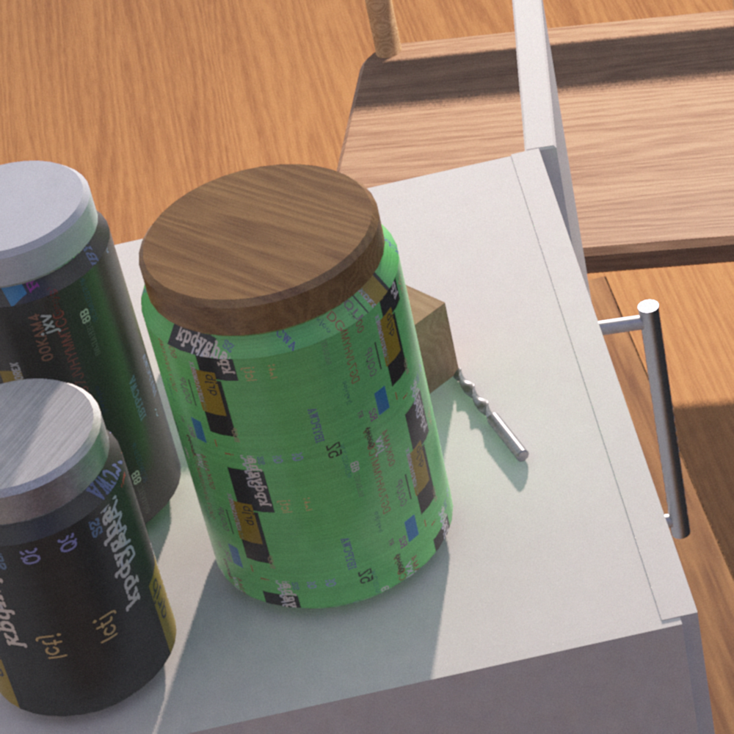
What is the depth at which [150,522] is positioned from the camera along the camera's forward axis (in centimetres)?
92.6

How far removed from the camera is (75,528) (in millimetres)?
798

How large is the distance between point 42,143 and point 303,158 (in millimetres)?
414

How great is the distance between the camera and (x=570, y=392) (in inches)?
37.04

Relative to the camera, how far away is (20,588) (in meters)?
0.806

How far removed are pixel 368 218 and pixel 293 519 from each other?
0.353 feet

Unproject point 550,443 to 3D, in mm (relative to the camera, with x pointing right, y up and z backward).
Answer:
(69, -29, -919)

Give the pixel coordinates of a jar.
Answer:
(296, 384)

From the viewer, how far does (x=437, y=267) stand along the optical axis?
102.4cm

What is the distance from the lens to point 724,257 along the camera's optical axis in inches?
88.08

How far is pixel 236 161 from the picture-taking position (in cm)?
337.8

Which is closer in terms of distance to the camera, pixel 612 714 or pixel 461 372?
pixel 612 714

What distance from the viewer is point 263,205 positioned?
829mm

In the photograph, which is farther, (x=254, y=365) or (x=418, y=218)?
(x=418, y=218)

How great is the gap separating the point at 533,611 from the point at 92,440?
0.546ft

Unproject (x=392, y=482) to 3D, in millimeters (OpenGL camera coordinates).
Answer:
(9, -40, -841)

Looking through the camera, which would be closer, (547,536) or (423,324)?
(547,536)

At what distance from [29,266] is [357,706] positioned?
0.618ft
